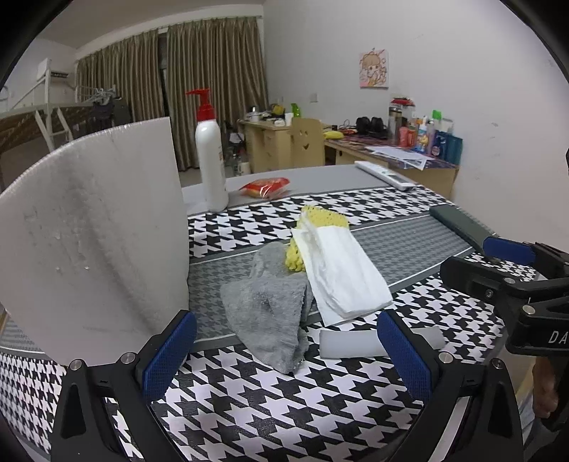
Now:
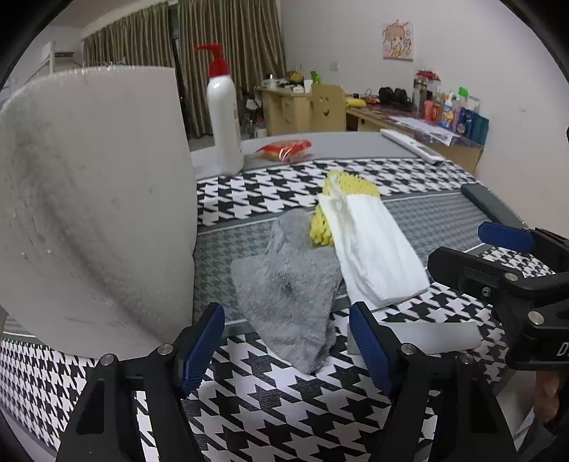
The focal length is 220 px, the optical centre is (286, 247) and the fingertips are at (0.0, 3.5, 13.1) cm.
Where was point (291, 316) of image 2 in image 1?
[271, 328]
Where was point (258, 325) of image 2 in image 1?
[244, 336]
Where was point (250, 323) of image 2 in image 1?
[237, 336]
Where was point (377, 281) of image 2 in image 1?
[342, 297]
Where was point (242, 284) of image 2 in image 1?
[230, 304]
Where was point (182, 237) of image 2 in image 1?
[178, 265]
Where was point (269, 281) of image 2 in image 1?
[252, 300]
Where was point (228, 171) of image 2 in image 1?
[214, 208]
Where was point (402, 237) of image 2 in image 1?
[368, 260]
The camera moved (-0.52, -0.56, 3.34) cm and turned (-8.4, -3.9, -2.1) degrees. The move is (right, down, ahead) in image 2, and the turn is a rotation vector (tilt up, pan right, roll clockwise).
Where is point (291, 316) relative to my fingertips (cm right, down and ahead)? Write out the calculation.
Same point in image 1: (271, 328)
Lens distortion: small
Corrected for the turn = (271, 328) rotated by (8.4, 3.9, 2.1) degrees = (284, 293)
Parallax in y = 293 - 316 = -23 px
Pixels from centre = 293 - 247 = 46 px
Depth = (focal length × move down - pixels from centre × move ahead) / parallax = (220 × (-0.56) - 46 × 3.34) / (-23) = (-123.2 - 153.64) / (-23) = -276.84 / (-23) = 12.0 cm
Right of the camera = (x - centre x) × depth / focal length = (291 - 286) × 12.0 / 220 = 0.3 cm
Down from the camera = (y - centre y) × depth / focal length = (316 - 247) × 12.0 / 220 = 3.8 cm
From the fingertips = (right, down, depth) - fingertips = (0.3, 3.8, 12.0) - (0.0, 3.5, 13.1) = (0.3, 0.3, -1.1) cm
Between the fingers? yes
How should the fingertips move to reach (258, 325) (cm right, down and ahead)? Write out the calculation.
Same point in image 1: (244, 336)
Lens distortion: too large to triangulate
Depth by eye ≈ 12.9 cm
Right of the camera ≈ -1.7 cm
Down from the camera ≈ 4.8 cm
From the fingertips = (right, down, depth) - fingertips = (-1.7, 4.8, 12.9) - (0.0, 3.5, 13.1) = (-1.7, 1.3, -0.2) cm
Between the fingers? maybe
